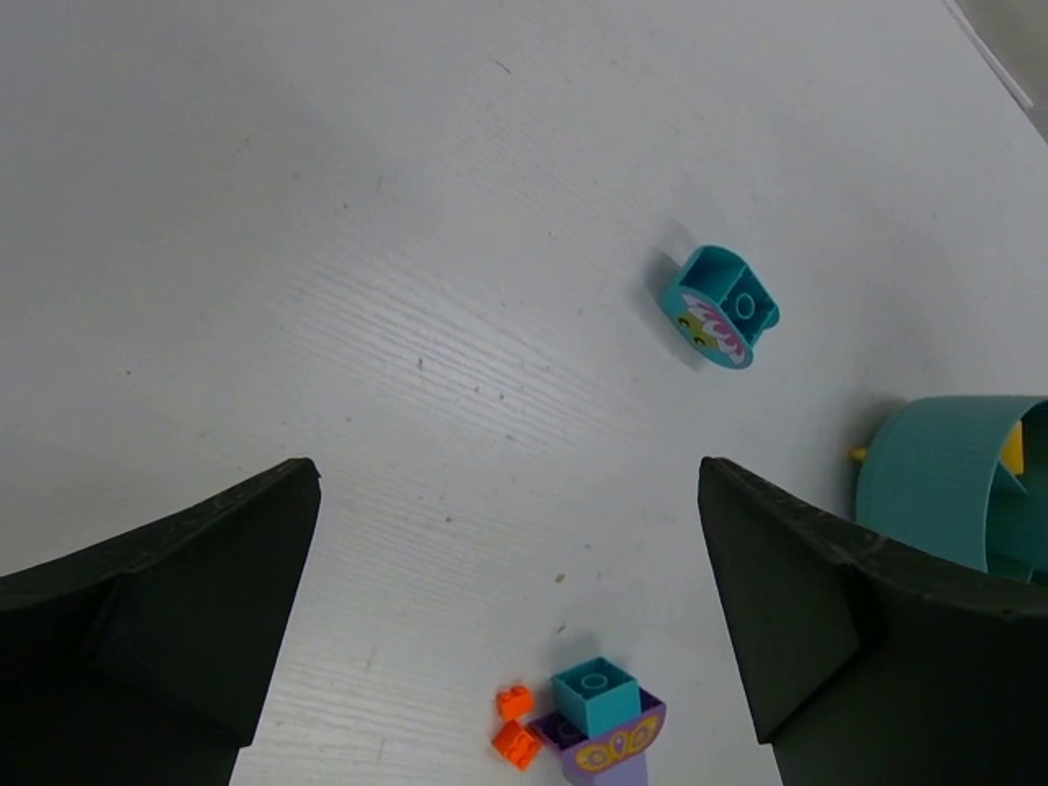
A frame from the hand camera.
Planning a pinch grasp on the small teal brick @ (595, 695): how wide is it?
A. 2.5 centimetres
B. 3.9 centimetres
B
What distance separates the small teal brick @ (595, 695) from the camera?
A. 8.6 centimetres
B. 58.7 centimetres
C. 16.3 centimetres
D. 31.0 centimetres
D
